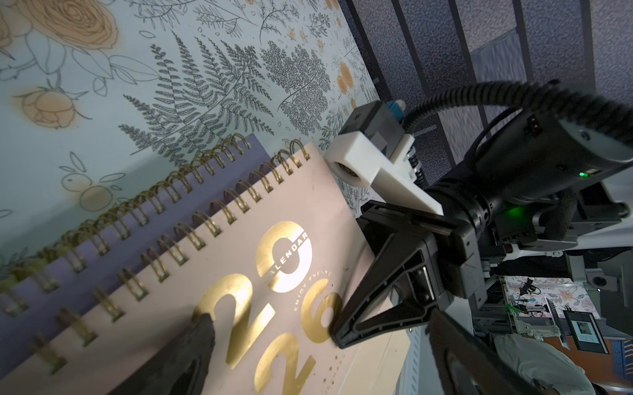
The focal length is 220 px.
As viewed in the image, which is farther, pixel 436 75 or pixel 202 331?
pixel 436 75

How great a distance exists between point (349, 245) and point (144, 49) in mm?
190

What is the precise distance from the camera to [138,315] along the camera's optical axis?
8.6 centimetres

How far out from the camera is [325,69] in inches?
13.82

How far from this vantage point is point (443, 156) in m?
0.622

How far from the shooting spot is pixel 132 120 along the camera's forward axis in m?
0.133

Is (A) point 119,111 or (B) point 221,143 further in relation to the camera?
(B) point 221,143

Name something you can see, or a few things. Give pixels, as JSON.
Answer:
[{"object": "lilac calendar", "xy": [113, 235]}]

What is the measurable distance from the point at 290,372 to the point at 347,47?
19.99 inches

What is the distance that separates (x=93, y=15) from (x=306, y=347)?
0.227m

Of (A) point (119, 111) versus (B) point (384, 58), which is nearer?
(A) point (119, 111)

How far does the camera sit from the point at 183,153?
151 millimetres

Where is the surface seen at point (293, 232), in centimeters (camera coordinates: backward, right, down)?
(-13.8, -1.6, 2.1)

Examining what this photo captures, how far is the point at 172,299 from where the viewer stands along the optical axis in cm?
9.4

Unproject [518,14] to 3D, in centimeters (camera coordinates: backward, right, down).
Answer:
(-42.4, 37.9, -32.7)

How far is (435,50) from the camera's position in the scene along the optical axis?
501mm

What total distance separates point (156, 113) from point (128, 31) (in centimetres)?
5.1

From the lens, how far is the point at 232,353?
0.108 m
